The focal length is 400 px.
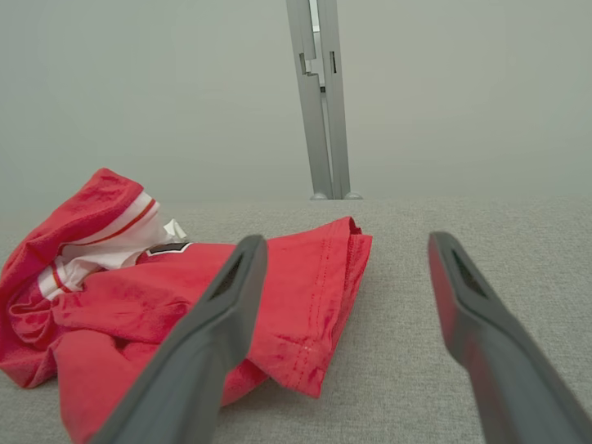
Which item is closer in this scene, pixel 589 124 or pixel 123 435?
pixel 123 435

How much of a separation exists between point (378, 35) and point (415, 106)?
0.133 m

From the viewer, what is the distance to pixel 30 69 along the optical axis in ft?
2.715

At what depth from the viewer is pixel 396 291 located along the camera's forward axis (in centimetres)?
30.4

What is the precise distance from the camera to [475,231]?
366mm

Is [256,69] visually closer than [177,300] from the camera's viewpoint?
No

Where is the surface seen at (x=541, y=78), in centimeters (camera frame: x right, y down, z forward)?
(39.4, -23.1, 60.7)

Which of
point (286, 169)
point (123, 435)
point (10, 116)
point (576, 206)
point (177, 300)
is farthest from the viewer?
point (10, 116)

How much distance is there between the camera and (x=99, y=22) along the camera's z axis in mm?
748

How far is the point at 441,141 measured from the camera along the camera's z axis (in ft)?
2.285

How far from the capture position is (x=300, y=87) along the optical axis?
0.715m

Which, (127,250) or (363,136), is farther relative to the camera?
(363,136)

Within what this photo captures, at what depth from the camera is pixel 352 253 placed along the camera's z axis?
28.4cm

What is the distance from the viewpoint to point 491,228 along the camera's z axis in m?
0.369

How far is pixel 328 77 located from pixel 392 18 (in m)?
0.140

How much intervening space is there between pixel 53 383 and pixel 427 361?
0.800 ft

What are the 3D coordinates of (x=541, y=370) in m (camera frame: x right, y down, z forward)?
(0.041, 0.025, 0.064)

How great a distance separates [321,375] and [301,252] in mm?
91

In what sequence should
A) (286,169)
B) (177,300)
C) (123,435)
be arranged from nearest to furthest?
1. (123,435)
2. (177,300)
3. (286,169)

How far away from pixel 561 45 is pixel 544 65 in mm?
35

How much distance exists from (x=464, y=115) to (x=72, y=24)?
28.66 inches

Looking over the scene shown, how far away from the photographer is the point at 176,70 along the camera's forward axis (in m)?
0.755

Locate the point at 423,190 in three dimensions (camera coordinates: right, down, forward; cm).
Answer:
(24.1, -5.9, 74.6)
